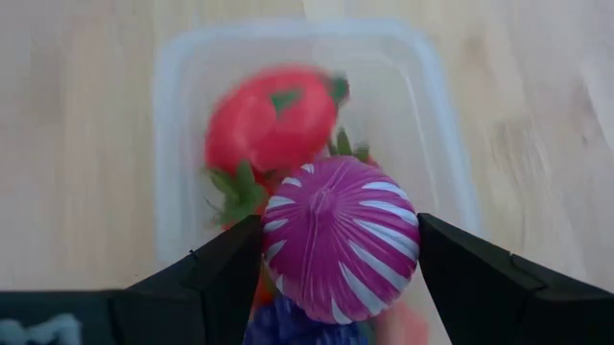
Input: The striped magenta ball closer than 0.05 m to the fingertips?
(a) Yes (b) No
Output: a
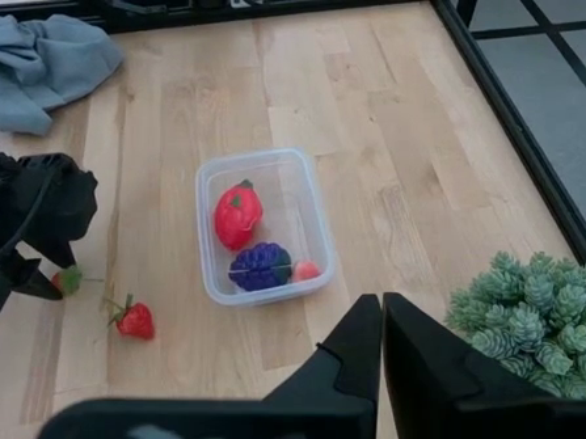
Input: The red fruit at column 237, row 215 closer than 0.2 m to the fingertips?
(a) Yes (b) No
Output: b
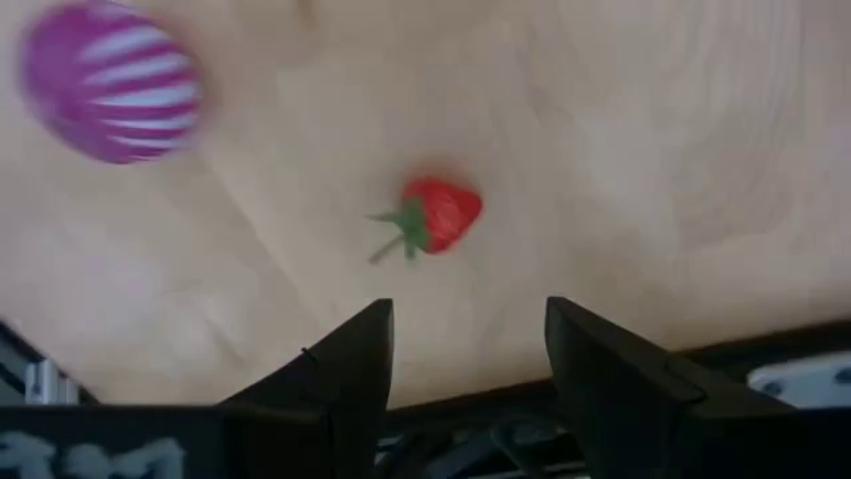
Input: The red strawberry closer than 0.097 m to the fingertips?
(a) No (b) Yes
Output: b
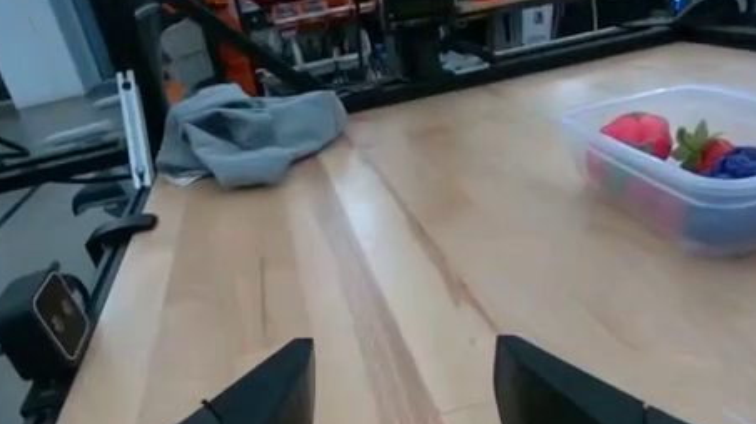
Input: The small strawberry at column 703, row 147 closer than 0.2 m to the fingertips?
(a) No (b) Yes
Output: a
